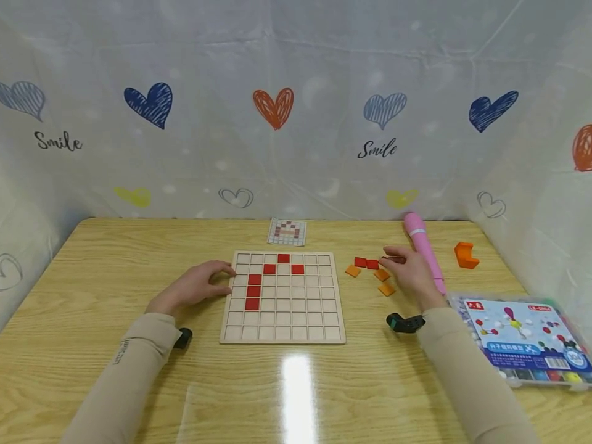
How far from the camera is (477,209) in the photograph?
73.2cm

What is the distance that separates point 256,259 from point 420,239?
14.59 inches

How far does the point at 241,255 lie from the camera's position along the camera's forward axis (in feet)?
2.11

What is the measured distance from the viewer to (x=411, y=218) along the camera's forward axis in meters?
0.71

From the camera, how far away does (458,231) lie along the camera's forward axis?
73.7 cm

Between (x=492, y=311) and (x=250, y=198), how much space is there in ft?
1.77

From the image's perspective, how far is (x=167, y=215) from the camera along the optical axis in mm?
710

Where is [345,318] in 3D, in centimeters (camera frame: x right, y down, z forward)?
(9.3, 20.1, 55.0)

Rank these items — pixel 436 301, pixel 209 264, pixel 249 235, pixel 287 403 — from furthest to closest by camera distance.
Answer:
pixel 249 235 → pixel 209 264 → pixel 436 301 → pixel 287 403

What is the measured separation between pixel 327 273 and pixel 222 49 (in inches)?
18.96

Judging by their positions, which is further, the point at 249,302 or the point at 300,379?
the point at 249,302

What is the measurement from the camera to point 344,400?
0.45m

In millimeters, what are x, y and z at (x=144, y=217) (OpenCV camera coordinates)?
(-371, -13, 710)

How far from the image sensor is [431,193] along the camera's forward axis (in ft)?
2.30

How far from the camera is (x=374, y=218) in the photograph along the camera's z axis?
2.435ft

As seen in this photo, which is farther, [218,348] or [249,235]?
[249,235]

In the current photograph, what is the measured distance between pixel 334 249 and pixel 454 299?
0.26 m

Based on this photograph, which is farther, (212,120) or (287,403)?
(212,120)

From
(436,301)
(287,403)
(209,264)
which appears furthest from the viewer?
(209,264)

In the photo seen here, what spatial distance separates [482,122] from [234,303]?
612mm

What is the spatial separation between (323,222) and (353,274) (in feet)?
0.57

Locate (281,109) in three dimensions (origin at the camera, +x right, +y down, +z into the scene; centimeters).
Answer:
(-2.7, -22.4, 52.4)

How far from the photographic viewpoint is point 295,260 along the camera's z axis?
63.8 centimetres
